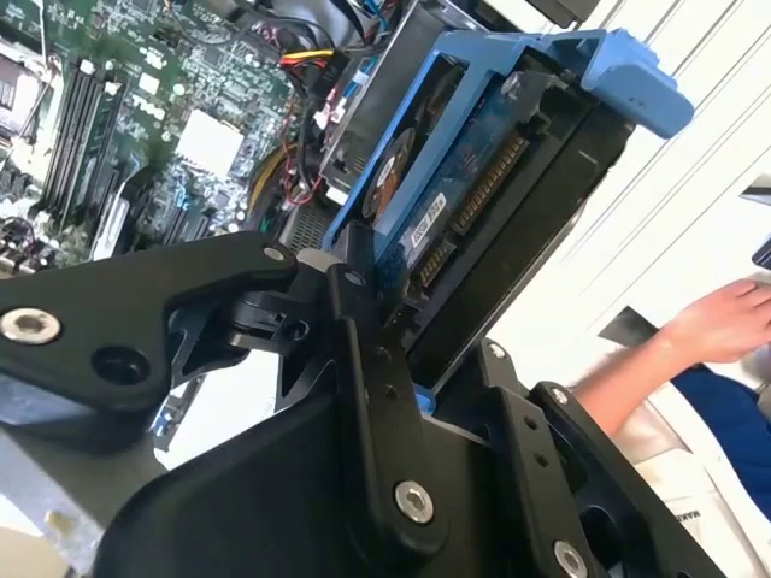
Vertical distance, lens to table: 41.6 centimeters
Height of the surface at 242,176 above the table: 0.0 centimeters
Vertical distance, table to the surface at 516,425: 35.5 centimeters
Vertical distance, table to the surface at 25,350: 36.8 centimeters
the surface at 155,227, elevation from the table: 0.0 centimeters
